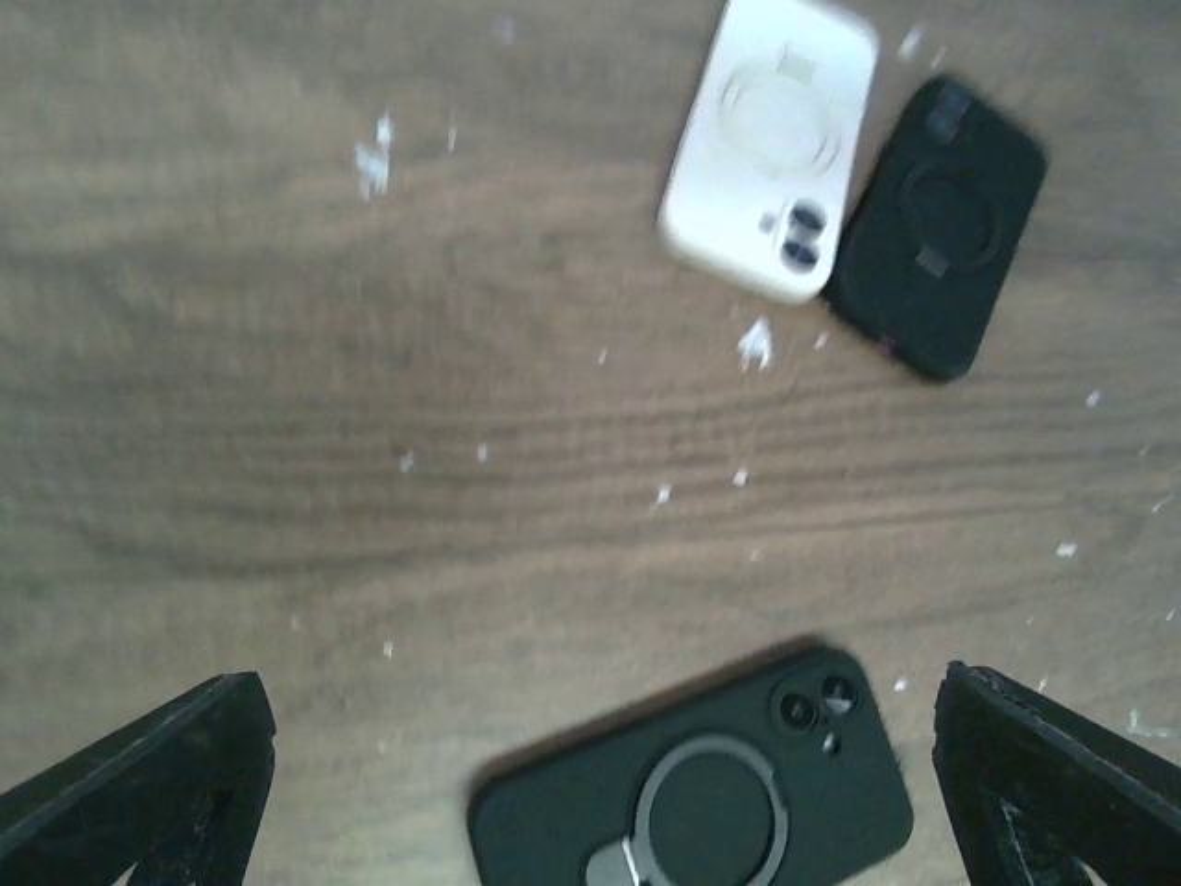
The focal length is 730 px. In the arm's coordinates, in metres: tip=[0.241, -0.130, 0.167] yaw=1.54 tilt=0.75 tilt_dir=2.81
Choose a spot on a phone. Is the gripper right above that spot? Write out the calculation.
Phone: at (929, 248)
Where the gripper would land: (480, 676)
Offset right in the image ≈ 0.190 m
Offset up in the image ≈ 0.178 m
Image right, in the arm's axes = (cos(yaw), sin(yaw)) = (cos(1.54), sin(1.54)) = (0.031, 1.000)
Image up, in the arm's axes = (-sin(yaw), cos(yaw)) = (-1.000, 0.031)
Move = offset right * image right + offset up * image up = 0.190 * (0.031, 1.000) + 0.178 * (-1.000, 0.031) = (-0.172, 0.196) m
New position = tip + move = (0.241, -0.130) + (-0.172, 0.196) = (0.069, 0.066) m
Length of the move = sqrt((-0.172)^2 + 0.196^2) = 0.261 m
Lined up (within 0.02 m)? 0.261 >= 0.02, so no
